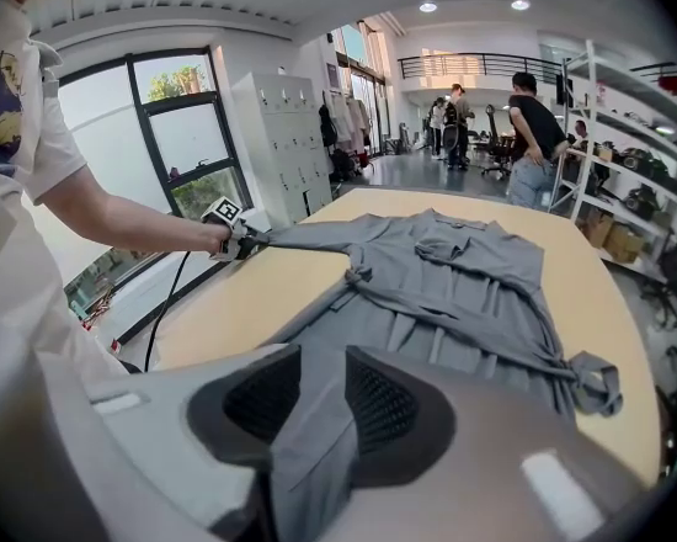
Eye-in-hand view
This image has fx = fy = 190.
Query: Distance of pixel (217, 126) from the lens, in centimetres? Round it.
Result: About 154 centimetres.
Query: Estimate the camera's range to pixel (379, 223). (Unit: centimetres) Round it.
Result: About 54 centimetres.
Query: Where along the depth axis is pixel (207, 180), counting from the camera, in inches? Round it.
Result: About 68 inches.
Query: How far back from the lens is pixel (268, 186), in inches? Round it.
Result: About 74 inches.
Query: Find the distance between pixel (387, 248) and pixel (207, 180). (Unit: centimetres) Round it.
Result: About 235 centimetres.
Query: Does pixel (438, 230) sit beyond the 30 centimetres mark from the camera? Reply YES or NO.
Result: YES.
